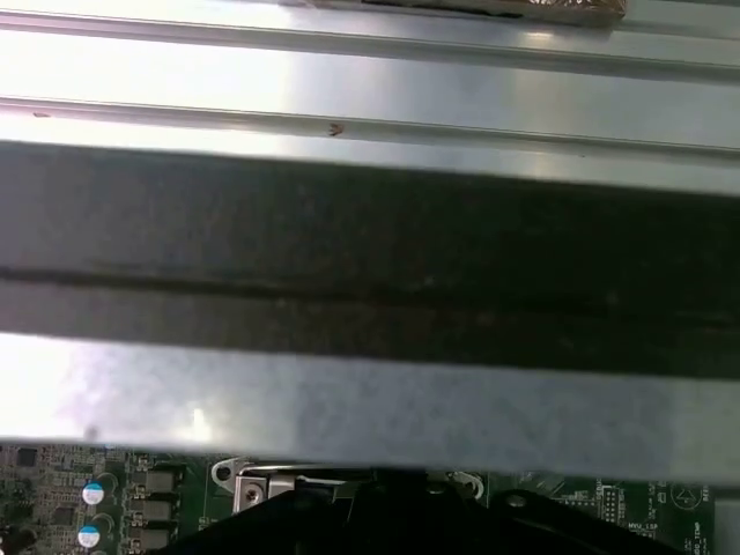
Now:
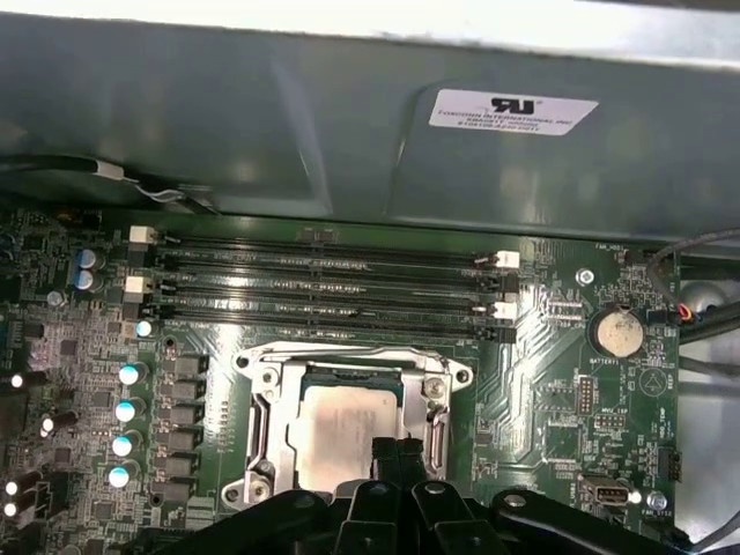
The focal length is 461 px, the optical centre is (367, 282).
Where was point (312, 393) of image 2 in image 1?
hidden
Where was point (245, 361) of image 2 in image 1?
[226, 471]
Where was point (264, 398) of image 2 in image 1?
hidden
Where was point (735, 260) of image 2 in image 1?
out of view
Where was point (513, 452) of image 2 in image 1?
out of view
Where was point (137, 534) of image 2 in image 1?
out of view
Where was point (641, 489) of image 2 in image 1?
out of view
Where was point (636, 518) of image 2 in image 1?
out of view
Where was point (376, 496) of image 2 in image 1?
on the gripper
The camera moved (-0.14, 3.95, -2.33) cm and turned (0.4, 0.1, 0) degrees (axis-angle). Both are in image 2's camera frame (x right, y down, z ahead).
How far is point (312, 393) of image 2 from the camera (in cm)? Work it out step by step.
Same point in image 1: hidden, so can't triangulate
Depth by eye ≈ 18.8 cm
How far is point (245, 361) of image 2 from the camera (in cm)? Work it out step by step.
Same point in image 1: (226, 471)
Lens distortion: small
With the camera's turn undone = (226, 471) rotated by (-0.4, -0.1, 0) degrees = (225, 475)
Disparity in y = 475 - 361 = 114 px
Pixels from centre = 475 - 282 = 193 px
Depth = (focal length * move down - pixels from centre * move ahead) / disparity = (461 * 3.95 - 193 * (-2.33)) / 114 = (1820.95 - (-449.69)) / 114 = 2270.64 / 114 = 19.9 cm
